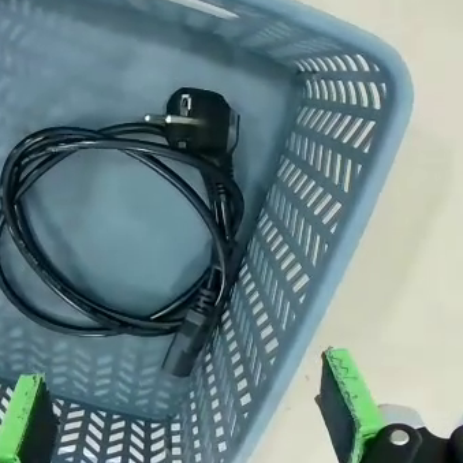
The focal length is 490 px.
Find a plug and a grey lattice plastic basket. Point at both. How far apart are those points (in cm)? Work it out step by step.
Plug: pixel (200, 119), depth ~ 26.1 cm
Grey lattice plastic basket: pixel (2, 30), depth ~ 27.3 cm
Difference in the image plane ~ 13.5 cm
Depth difference = 27.3 - 26.1 = 1.2 cm
Straight-line distance = sqrt(difference in the image plane**2 + depth difference**2) = sqrt(13.5**2 + 1.2**2) = 13.6 cm
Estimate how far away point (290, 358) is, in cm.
21.0
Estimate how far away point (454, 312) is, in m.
0.35
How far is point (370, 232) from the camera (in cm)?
32.6
